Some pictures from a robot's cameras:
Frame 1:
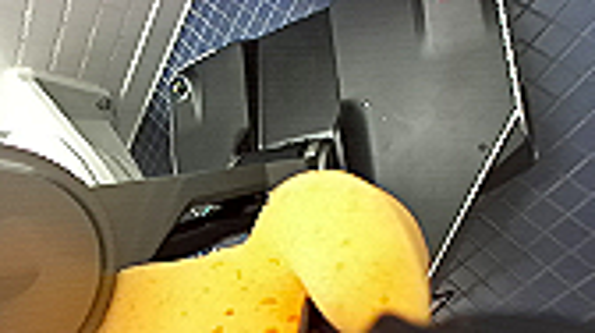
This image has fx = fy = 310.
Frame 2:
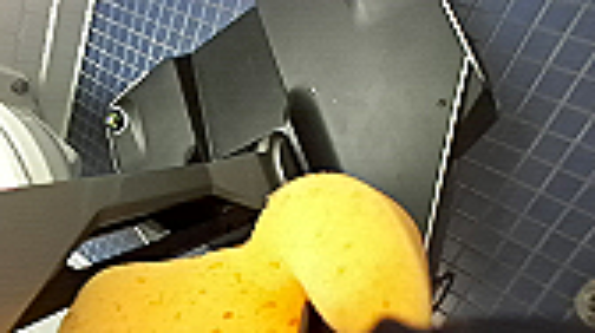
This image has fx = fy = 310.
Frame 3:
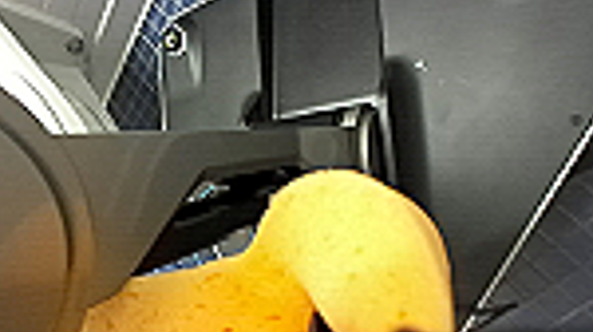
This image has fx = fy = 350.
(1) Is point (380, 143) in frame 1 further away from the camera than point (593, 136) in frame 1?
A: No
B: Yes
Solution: A
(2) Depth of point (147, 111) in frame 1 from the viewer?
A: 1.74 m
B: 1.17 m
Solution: B
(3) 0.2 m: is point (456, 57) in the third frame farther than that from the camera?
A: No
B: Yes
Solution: B
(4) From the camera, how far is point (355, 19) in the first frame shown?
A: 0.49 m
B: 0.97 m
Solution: A
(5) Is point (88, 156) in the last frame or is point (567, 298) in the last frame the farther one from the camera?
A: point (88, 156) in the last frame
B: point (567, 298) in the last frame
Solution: B
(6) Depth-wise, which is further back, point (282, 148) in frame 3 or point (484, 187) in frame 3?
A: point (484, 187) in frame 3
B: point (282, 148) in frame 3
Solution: A
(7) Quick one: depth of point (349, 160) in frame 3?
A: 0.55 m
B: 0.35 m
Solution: B
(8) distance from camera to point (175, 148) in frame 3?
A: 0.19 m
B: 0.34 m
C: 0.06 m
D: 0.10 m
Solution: A
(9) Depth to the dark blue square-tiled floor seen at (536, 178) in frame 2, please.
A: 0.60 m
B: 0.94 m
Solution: A
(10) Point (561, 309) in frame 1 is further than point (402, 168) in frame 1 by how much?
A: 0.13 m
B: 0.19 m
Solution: B
